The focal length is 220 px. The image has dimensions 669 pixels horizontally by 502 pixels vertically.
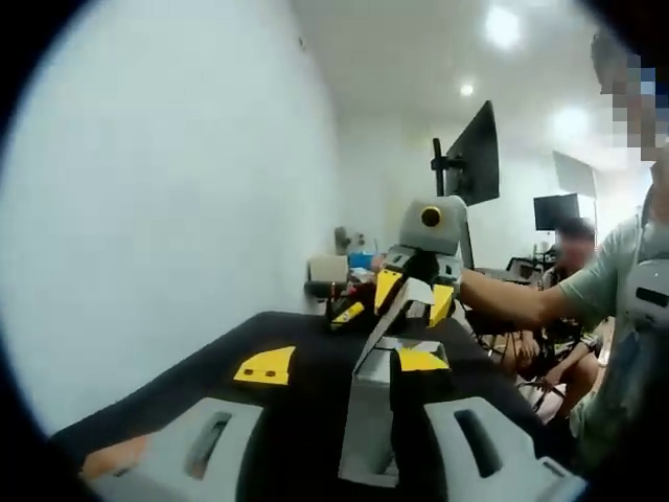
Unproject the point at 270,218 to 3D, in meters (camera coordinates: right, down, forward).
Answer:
(-0.273, -0.132, 0.840)

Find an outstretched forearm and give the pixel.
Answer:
[512,293]

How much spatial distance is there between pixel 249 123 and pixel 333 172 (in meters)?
1.53

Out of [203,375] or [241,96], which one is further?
[241,96]

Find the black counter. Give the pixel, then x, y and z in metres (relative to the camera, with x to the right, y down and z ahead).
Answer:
(303, 361), at (-0.077, 0.238, 0.434)

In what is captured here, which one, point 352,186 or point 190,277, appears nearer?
point 190,277

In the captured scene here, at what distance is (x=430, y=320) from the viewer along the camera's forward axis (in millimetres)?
168

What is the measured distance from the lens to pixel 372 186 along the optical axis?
2.36 meters

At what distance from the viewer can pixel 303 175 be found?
122.7 cm

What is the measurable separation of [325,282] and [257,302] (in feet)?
2.08

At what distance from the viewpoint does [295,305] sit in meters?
1.09

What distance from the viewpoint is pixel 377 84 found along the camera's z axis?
1705 millimetres

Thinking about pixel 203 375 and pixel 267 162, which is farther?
pixel 267 162

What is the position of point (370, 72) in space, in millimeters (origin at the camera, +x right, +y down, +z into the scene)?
(289, -1649, 1537)

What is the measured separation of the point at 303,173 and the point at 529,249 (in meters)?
2.90

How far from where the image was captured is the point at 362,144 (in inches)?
91.35

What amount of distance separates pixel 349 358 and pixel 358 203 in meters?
2.10

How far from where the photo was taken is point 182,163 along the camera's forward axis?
1.218 ft

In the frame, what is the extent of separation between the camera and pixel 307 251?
133.0 centimetres
